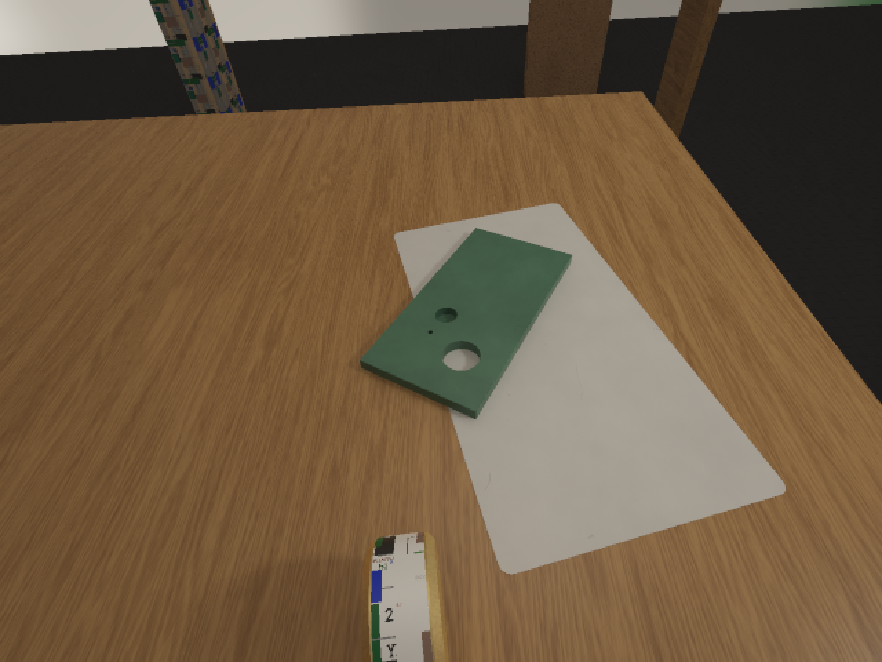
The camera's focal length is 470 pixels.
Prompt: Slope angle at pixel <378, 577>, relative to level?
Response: Roughly 17°.

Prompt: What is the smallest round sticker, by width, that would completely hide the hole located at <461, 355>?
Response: Roughly 3 centimeters.

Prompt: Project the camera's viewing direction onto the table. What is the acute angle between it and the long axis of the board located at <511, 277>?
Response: Roughly 33°.

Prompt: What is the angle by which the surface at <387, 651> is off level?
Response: Roughly 25°.

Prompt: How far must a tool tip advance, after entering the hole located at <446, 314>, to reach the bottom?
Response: Roughly 1 centimeter.

